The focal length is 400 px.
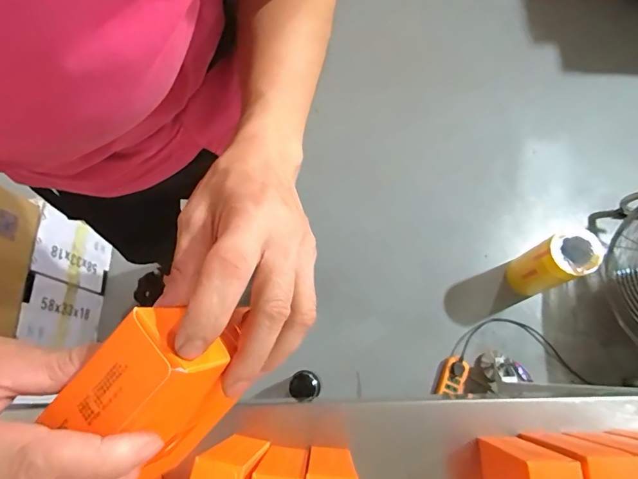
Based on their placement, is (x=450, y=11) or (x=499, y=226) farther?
(x=450, y=11)

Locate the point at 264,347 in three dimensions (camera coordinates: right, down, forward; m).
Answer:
(-0.027, 0.053, 0.197)

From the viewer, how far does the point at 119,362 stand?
6.83 inches

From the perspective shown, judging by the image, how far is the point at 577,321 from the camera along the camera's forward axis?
114.8 centimetres

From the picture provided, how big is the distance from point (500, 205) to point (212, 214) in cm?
130.4

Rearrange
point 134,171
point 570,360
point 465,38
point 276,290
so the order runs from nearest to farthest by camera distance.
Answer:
point 276,290, point 134,171, point 570,360, point 465,38

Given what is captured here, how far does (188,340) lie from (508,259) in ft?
3.98

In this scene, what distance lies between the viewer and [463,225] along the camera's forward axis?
137.4cm

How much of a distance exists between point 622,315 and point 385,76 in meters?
1.14

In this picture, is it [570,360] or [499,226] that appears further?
[499,226]

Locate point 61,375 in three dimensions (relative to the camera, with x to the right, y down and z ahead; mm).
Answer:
(-118, 63, 186)

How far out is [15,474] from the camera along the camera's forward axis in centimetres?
14.7

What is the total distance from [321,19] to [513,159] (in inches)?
48.69

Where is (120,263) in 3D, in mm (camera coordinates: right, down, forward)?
(-586, 71, 1192)

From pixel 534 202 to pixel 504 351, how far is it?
19.25 inches

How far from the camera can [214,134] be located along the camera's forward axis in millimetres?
385

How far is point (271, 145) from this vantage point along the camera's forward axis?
25.3 centimetres

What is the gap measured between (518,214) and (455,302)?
1.143ft

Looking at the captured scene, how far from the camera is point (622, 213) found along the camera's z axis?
1.23m

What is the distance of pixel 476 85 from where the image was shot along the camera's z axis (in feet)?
4.68

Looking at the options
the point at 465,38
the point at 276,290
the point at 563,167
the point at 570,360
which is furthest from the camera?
the point at 465,38

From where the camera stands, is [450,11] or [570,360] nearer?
[570,360]

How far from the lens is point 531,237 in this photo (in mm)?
1224
